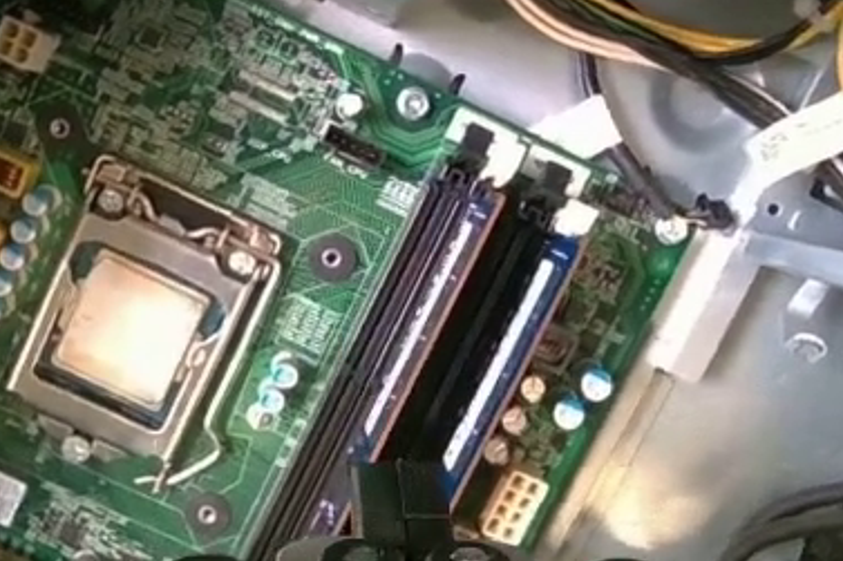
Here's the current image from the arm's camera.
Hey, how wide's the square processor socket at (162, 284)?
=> 5.1 centimetres
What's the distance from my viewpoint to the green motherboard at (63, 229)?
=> 22.0 centimetres
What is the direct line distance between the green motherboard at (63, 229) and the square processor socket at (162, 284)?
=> 2.8 centimetres
